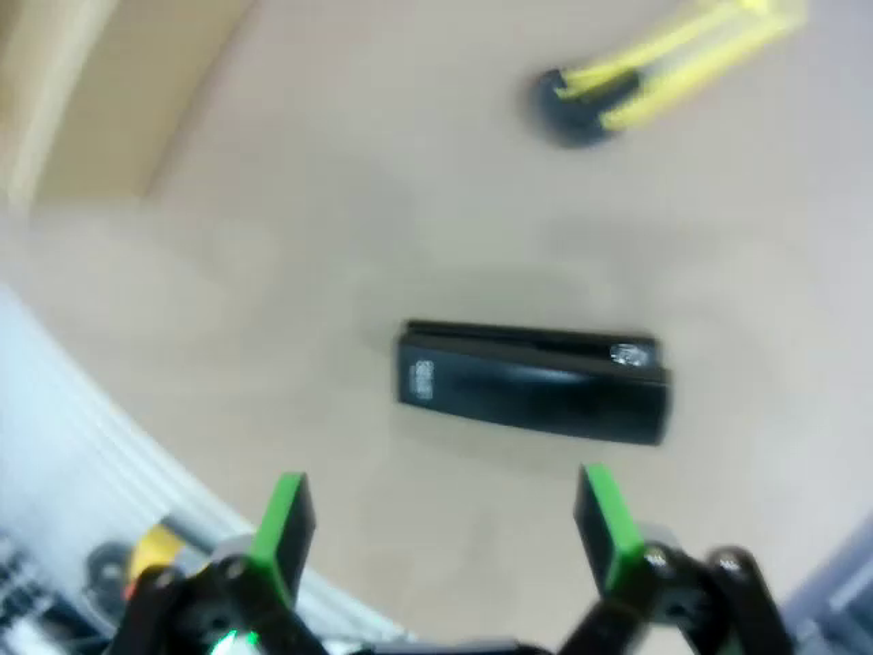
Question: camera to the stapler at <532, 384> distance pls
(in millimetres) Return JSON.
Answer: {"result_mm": 188}

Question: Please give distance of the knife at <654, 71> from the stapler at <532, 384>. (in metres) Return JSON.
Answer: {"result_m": 0.15}

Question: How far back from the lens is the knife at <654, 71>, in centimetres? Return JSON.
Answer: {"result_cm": 18}

